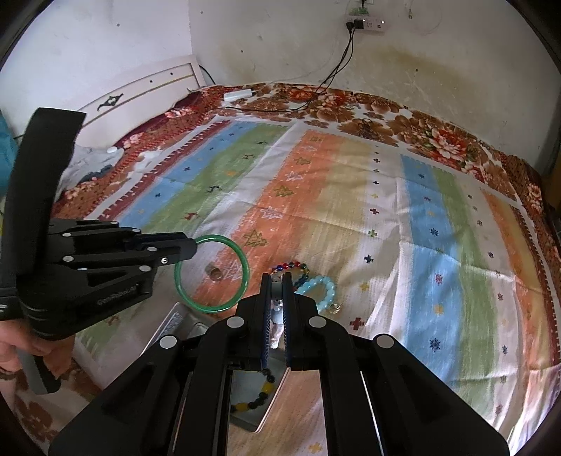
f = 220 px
Input: Using depth, how far is the point at (157, 221) from the white headboard seen at (140, 91) (metres)? Number only.
Output: 0.861
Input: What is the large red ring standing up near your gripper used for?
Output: The large ring near the gripper is green, not red, and it looks like a bangle, which would be worn on the wrist.
Input: In this picture, how far from the camera is the white headboard seen at (140, 91) (metres)? Number only.
Output: 0.728
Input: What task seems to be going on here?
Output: Bracelets and other ring-shaped accessories seem to be getting sorted between the bed and a small container.
Input: If I'm looking through this camera, how far away is the point at (306, 350) (metres)? Number only.
Output: 0.067
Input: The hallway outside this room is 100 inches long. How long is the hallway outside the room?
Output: The hallway is 100 inches long.
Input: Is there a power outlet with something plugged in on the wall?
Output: Yes, there is.
Input: Note to self: check how much farther the point at (381, 59) is from the camera than the point at (226, 166). Answer in metres. Number only.
Output: 0.117
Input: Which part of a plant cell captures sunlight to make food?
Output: The chloroplast.
